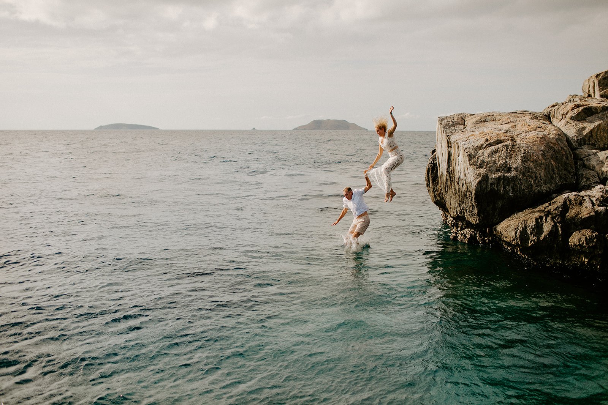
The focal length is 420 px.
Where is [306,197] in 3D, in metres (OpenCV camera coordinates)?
(0.13, -0.28, 26.34)

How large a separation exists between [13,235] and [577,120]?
21.2 metres

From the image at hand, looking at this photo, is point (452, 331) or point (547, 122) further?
point (547, 122)

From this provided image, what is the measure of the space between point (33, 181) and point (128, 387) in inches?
1283

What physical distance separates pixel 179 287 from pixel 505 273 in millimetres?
9334

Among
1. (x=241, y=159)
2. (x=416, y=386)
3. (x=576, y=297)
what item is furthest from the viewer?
(x=241, y=159)

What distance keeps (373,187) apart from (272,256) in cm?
1888

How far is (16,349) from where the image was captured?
8.34m

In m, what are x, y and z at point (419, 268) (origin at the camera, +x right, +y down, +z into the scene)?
(3.61, 2.05, 13.20)

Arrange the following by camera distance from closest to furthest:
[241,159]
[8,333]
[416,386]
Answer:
[416,386] < [8,333] < [241,159]

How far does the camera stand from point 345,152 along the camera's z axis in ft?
241

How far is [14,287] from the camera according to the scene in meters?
11.5

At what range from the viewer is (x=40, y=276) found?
12.3m

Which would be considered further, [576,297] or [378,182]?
[378,182]

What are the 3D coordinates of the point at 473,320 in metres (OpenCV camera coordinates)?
(3.81, 2.66, 9.48)

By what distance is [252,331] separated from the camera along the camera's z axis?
898 cm

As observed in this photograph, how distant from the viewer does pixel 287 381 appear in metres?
7.28

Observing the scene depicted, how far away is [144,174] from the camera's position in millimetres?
38625

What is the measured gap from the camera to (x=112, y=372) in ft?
24.7

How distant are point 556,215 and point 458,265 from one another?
3284 millimetres

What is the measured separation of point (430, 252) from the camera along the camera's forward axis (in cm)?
1478

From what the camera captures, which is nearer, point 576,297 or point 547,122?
point 576,297

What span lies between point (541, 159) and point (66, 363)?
42.3 ft
